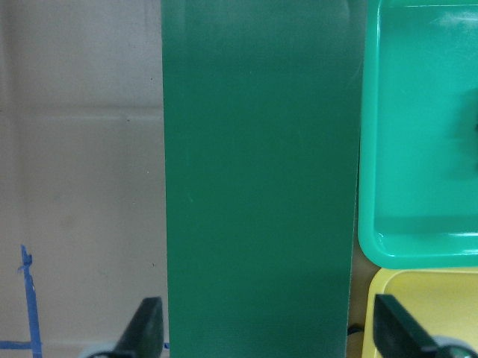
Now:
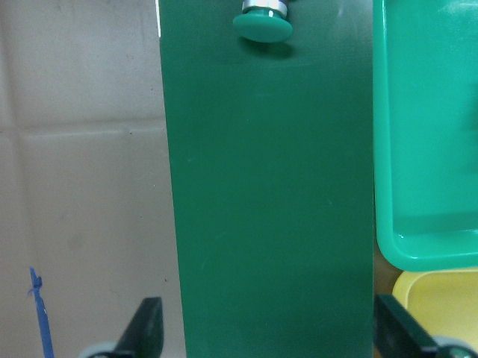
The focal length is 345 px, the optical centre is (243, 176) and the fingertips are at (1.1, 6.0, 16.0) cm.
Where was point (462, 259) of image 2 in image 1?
[437, 260]
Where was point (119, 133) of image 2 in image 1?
[116, 119]
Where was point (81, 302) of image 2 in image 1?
[69, 282]
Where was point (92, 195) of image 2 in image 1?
[86, 177]
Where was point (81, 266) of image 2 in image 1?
[71, 247]
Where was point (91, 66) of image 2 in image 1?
[93, 52]
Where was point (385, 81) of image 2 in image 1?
[375, 86]
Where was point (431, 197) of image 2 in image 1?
[412, 199]
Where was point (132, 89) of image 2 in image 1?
[132, 77]
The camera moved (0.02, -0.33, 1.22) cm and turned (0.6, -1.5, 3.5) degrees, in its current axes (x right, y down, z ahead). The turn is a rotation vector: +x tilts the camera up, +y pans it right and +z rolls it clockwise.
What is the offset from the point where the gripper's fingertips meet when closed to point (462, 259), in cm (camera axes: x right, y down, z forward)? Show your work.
Match in image 1: (437, 260)
Lens distortion: small
With the camera's turn undone = (437, 260) rotated by (-0.6, 1.5, -3.5) degrees = (455, 253)
Disparity in x = 455 - 462 = -7 px, too small to triangulate
Estimated depth: about 30.1 cm
Right of the camera = (x - centre x) * depth / focal length = (462 - 243) * 30.1 / 345 = 19.1 cm
Down from the camera = (y - centre y) * depth / focal length = (259 - 176) * 30.1 / 345 = 7.2 cm
From the fingertips = (right, down, depth) - fingertips = (19.1, 7.2, 30.1) - (1.1, 6.0, 16.0) = (18.0, 1.2, 14.1) cm
Between the fingers? no
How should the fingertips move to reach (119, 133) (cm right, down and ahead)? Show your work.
Match in image 1: (116, 119)
Lens distortion: small
With the camera's turn undone = (116, 119) rotated by (-0.6, 1.5, -3.5) degrees = (123, 131)
Disparity in x = 123 - 119 = 4 px, too small to triangulate
Estimated depth: about 32.0 cm
Right of the camera = (x - centre x) * depth / focal length = (119 - 243) * 32.0 / 345 = -11.5 cm
Down from the camera = (y - centre y) * depth / focal length = (133 - 176) * 32.0 / 345 = -4.0 cm
From the fingertips = (right, down, depth) - fingertips = (-11.5, -4.0, 32.0) - (1.1, 6.0, 16.0) = (-12.6, -10.0, 16.0) cm
Between the fingers? no
